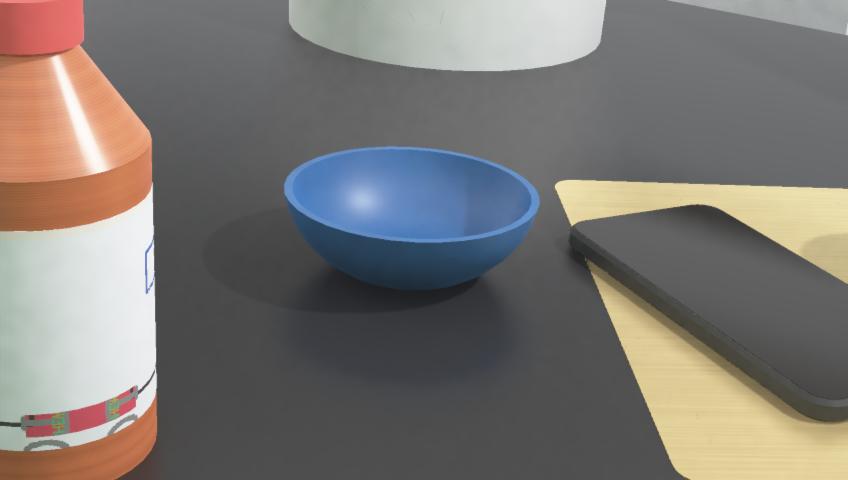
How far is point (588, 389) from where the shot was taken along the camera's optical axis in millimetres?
446

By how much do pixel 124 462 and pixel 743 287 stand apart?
0.24 metres

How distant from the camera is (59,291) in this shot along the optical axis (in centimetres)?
35.1

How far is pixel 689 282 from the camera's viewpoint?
0.51m

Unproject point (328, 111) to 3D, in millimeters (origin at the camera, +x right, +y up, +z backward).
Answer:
(-48, 64, -689)

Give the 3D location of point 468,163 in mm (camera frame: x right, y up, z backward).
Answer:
(18, 31, -549)

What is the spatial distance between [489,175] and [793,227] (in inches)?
5.48

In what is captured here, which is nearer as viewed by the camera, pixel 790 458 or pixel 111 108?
pixel 111 108

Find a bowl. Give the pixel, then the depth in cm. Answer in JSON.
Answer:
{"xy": [413, 210], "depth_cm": 55.1}

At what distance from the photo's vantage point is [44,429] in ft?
1.20

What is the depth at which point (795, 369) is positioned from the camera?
449 mm

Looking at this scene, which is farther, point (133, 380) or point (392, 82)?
point (392, 82)

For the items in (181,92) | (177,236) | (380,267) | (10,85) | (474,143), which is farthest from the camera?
(181,92)

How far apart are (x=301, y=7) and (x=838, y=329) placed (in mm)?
427

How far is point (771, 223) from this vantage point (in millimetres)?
587

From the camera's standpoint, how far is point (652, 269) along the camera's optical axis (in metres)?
0.52

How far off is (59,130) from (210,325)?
0.14 meters

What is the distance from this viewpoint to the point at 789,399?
44.1 centimetres
